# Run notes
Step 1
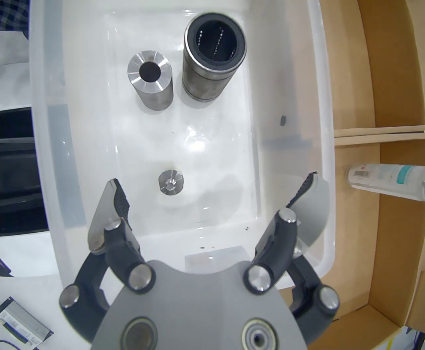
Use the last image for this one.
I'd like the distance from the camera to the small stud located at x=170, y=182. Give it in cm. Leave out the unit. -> 14.9
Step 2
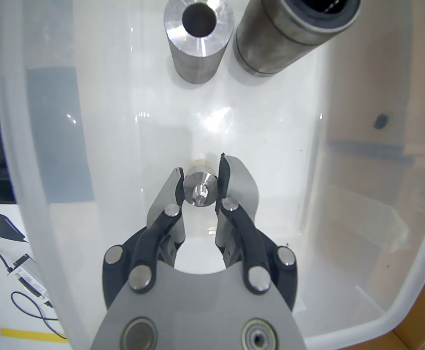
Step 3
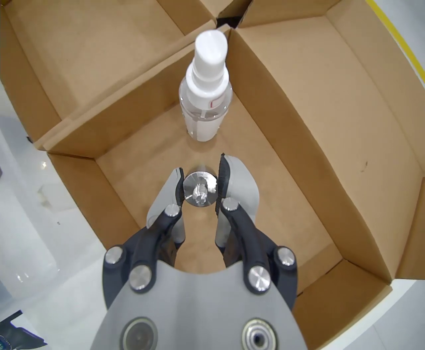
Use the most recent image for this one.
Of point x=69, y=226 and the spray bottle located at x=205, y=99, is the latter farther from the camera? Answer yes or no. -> No.
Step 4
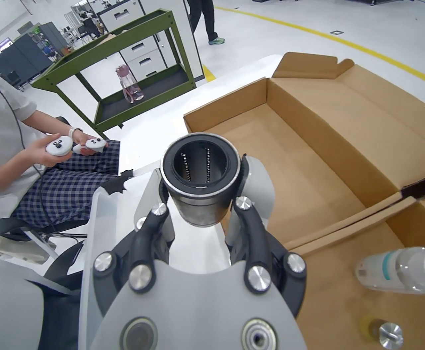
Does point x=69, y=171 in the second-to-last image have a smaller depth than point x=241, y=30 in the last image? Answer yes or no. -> Yes.
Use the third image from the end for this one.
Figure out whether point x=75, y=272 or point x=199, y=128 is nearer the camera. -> point x=199, y=128
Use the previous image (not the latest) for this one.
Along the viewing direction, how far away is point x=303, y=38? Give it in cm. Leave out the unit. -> 17.8
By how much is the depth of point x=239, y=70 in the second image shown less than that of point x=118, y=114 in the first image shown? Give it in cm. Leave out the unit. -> 4.6
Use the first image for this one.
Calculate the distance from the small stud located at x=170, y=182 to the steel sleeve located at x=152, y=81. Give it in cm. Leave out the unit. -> 9.3
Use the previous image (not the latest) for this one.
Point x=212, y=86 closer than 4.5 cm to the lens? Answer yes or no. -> No.
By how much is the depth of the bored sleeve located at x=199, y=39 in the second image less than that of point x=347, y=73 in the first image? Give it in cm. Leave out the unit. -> 13.9
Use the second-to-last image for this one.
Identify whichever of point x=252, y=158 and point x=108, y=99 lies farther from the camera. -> point x=252, y=158
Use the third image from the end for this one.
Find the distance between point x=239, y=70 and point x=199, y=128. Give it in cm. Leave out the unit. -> 6.1
